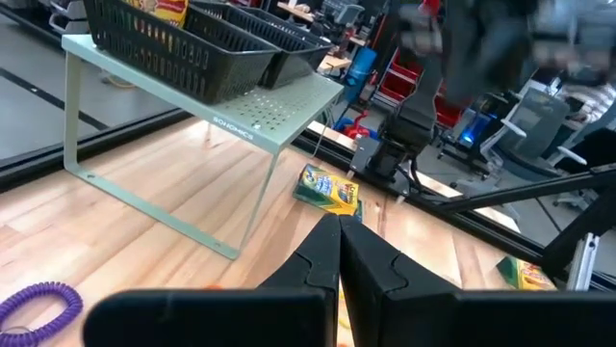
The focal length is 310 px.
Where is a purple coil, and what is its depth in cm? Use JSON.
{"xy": [50, 288], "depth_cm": 24.6}
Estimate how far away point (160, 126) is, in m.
0.494
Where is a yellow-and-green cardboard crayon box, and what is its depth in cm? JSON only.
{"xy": [323, 189], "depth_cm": 49.0}
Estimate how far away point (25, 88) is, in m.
1.823
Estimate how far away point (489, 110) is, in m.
3.443
